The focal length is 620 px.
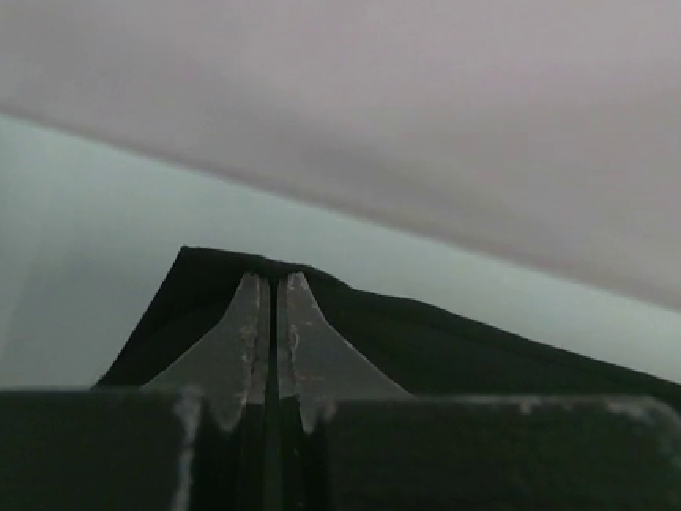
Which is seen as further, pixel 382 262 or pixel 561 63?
pixel 382 262

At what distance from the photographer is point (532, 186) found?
1.196ft

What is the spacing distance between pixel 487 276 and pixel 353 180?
0.14 m

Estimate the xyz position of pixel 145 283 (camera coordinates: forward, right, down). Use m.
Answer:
(0.305, -0.098, 0.014)

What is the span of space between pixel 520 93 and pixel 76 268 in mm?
224

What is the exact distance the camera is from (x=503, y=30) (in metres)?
0.25

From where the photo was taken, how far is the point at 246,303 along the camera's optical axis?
118 mm

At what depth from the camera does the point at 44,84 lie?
26.9 cm

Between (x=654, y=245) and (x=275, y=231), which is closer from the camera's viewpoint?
(x=275, y=231)

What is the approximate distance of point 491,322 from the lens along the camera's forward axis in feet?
1.41

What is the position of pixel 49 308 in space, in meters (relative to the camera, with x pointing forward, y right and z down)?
(0.275, -0.135, 0.025)

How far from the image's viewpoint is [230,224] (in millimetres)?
343

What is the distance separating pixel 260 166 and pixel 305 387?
269mm

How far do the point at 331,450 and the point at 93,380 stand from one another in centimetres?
27.1

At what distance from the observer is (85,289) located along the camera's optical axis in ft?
0.94

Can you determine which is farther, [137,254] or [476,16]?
[137,254]

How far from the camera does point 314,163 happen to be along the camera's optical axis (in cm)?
33.7

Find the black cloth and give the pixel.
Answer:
(481, 352)
